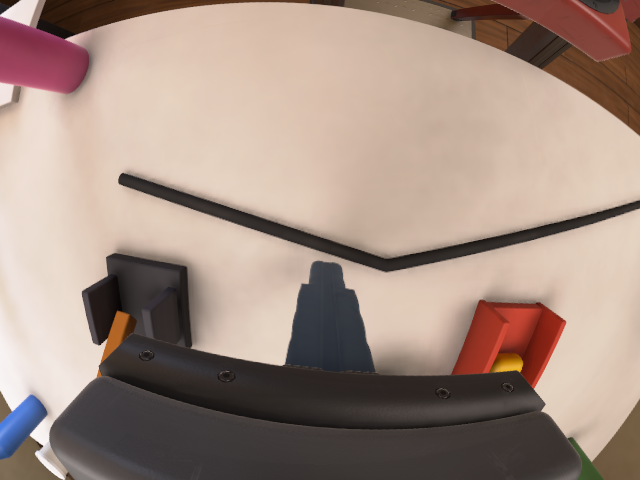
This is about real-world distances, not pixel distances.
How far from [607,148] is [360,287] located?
1.138 ft

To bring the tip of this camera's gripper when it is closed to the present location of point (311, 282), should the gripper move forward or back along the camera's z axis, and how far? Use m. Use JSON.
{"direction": "back", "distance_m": 0.043}

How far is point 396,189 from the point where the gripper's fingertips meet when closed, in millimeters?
92

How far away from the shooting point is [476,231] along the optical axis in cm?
23.2

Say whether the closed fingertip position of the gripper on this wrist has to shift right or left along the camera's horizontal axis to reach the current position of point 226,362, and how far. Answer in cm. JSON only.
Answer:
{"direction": "left", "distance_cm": 2.9}

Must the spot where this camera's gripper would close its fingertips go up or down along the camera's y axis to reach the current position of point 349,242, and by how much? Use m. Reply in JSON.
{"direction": "up", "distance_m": 0.025}

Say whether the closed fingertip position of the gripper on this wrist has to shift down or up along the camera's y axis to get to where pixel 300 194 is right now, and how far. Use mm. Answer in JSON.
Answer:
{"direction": "up", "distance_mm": 63}

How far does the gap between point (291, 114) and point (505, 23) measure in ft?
4.23

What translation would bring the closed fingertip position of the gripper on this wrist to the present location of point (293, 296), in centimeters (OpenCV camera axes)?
(-2.7, 2.3, 4.1)

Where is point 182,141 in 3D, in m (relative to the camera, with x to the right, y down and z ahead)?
(-0.118, -0.084, 0.215)

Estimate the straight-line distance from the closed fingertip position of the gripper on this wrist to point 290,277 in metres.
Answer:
0.05

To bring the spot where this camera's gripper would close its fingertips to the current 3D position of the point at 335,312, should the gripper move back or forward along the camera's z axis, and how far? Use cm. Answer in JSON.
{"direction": "back", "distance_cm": 7.5}

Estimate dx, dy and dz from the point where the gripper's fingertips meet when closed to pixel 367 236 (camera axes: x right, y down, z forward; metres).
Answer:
(0.036, -0.030, 0.027)

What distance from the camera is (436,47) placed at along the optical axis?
0.634 ft

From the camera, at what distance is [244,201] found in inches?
8.97

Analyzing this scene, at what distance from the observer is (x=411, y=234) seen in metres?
0.23

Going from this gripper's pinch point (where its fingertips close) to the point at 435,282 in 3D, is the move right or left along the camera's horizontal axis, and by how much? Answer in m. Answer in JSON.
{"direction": "right", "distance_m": 0.101}

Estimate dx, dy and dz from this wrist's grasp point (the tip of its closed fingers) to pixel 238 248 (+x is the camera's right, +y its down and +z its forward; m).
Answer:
(-0.073, -0.020, 0.031)

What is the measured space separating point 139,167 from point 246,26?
0.16 m

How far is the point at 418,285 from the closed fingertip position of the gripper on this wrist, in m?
0.09
